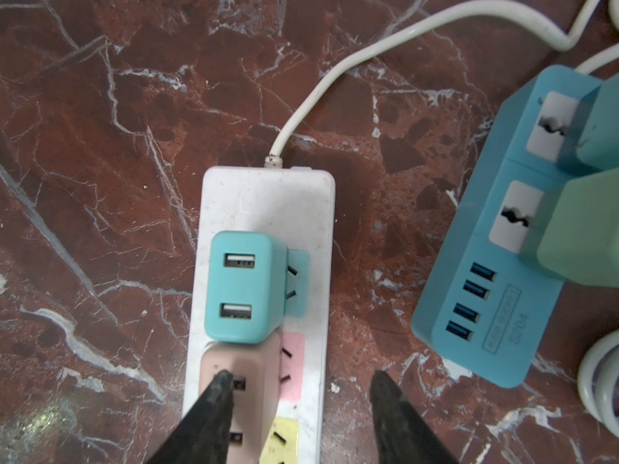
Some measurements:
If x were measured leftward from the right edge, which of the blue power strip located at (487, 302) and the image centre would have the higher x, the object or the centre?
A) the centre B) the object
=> A)
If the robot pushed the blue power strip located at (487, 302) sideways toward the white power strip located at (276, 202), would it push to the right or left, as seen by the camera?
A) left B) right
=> A)
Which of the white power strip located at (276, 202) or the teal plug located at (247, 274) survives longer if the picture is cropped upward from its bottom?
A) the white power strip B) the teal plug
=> A)
